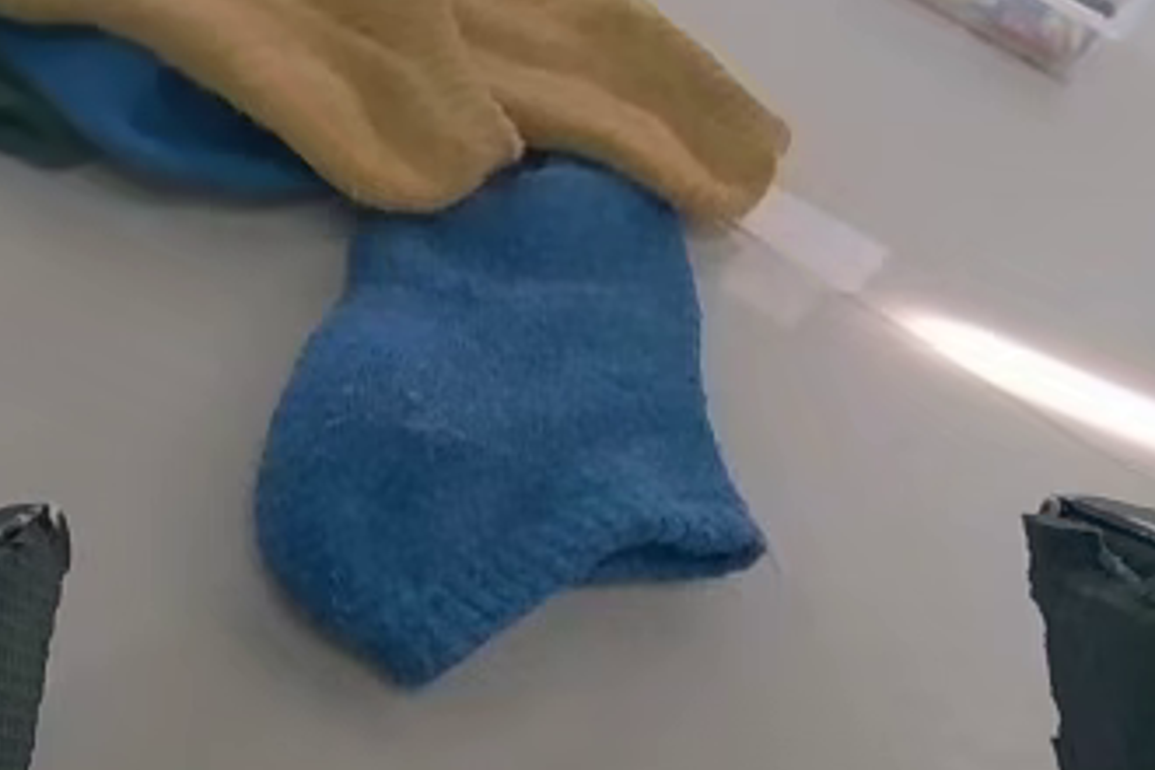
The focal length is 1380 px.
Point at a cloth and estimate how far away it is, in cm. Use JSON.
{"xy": [491, 439], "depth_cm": 24.1}
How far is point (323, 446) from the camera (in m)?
0.228
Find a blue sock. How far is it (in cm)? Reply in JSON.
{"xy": [127, 103], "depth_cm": 28.3}
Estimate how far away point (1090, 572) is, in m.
0.091
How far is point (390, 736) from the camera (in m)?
0.208
